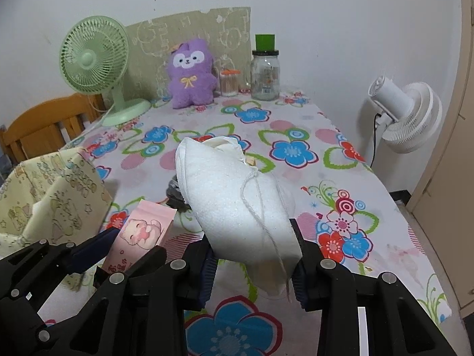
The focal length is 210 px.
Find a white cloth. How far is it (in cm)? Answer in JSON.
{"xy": [213, 171], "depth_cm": 9.7}
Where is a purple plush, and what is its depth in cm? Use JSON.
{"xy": [193, 84], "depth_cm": 50.0}
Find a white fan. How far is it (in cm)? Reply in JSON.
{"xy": [411, 117], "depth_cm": 50.9}
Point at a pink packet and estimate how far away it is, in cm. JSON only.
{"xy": [150, 220], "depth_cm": 14.8}
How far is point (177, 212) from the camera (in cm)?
24.3
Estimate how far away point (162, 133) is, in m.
0.414
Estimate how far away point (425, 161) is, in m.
0.921
